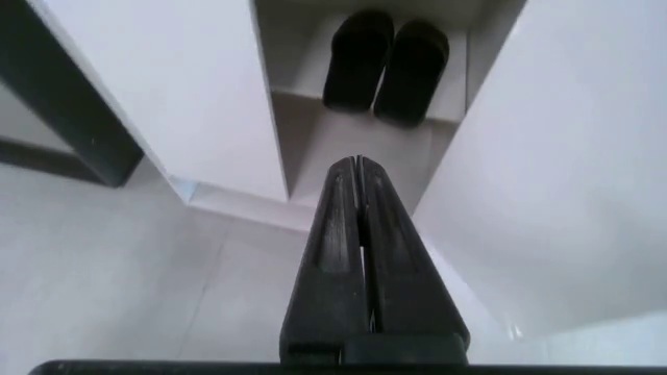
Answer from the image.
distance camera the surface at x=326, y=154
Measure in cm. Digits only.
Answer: 66.9
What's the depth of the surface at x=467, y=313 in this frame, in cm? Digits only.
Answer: 64.6
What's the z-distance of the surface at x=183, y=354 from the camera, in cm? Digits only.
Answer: 62.4
